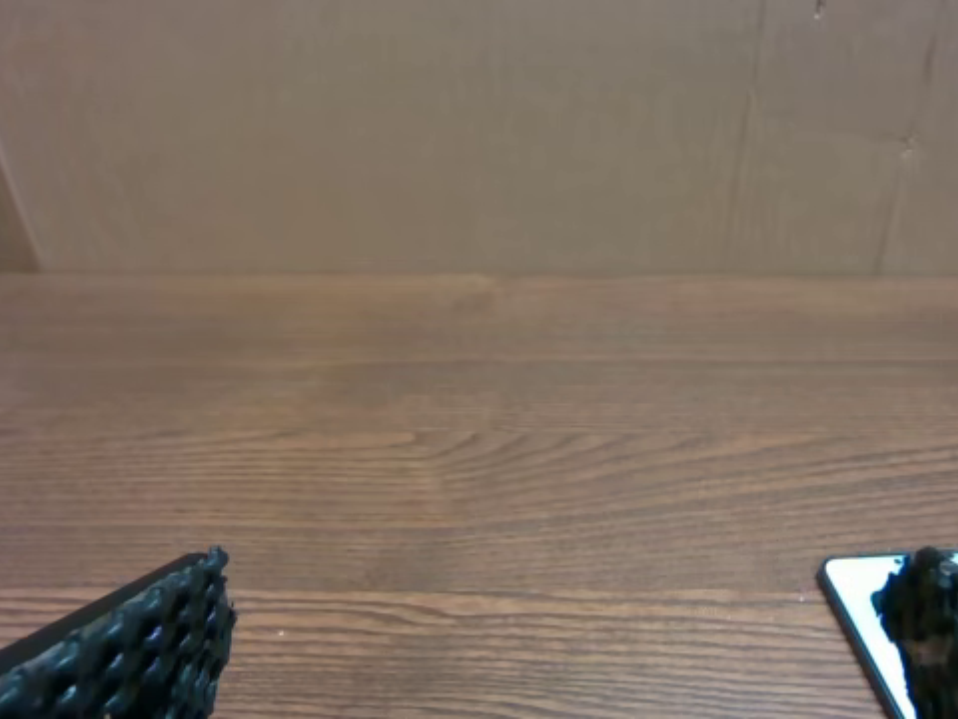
fingertips to the phone at column 851, row 576 ... 0.260 m
